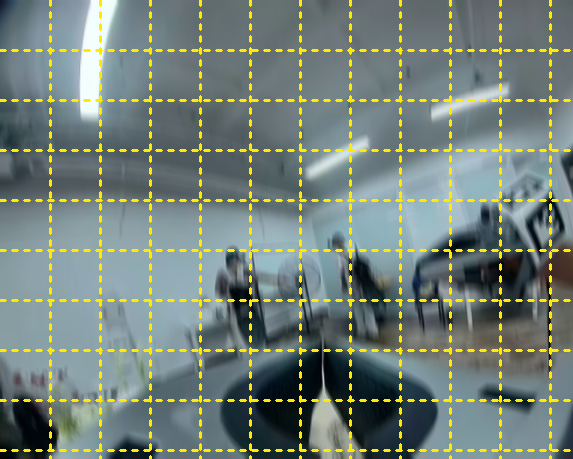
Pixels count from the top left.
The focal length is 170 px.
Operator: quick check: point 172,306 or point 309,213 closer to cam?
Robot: Point 172,306.
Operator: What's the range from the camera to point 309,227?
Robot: 469 centimeters.
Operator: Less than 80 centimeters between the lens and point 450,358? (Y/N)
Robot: N.
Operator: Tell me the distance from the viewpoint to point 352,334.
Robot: 238 centimeters.
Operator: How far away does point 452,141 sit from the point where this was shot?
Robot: 228 centimeters.
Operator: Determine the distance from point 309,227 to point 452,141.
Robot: 380 centimeters.
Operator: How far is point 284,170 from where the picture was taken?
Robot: 304 centimeters.
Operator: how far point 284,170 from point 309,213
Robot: 181 centimeters.
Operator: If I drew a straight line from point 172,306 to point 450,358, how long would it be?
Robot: 346 centimeters.
